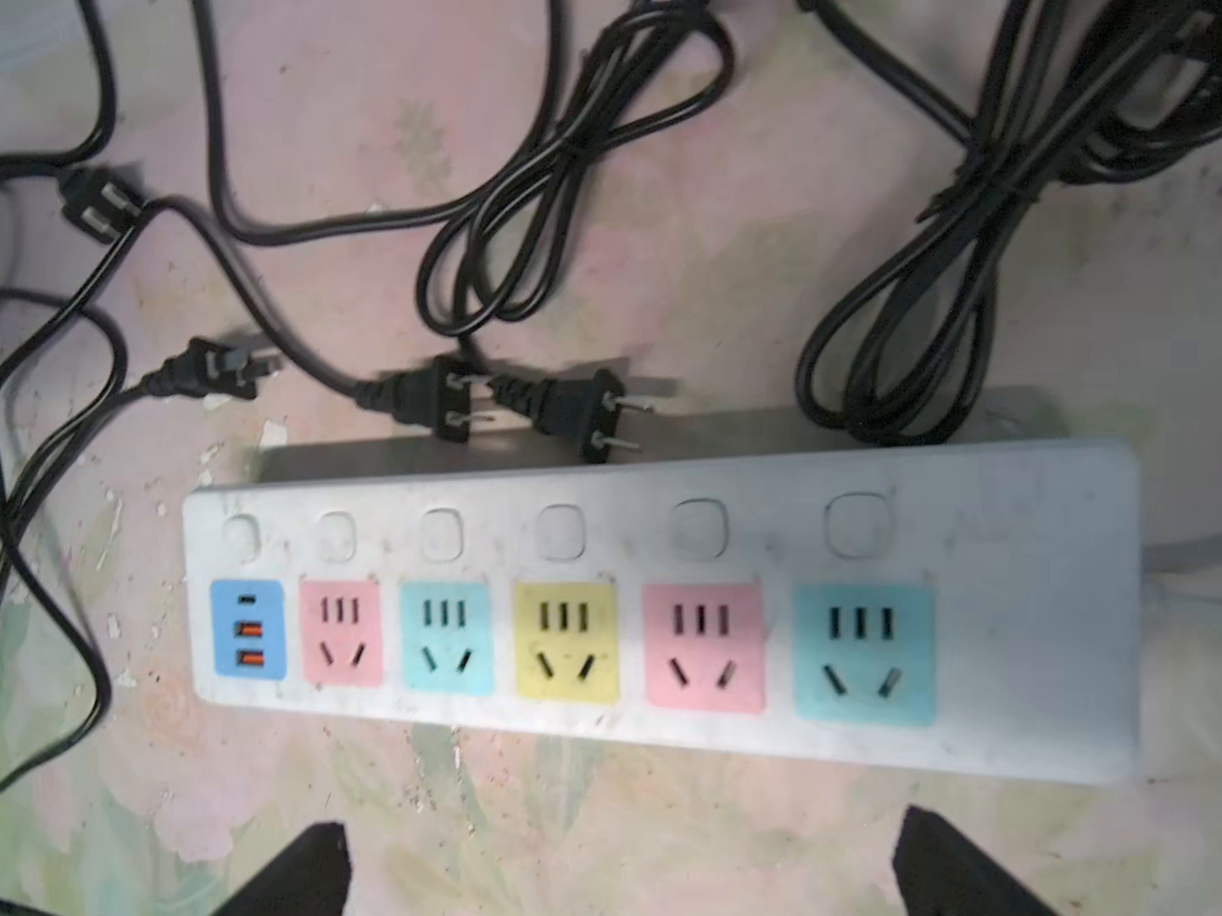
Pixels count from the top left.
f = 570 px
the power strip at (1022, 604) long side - 29.8cm
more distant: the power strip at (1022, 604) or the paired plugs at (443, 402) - the paired plugs
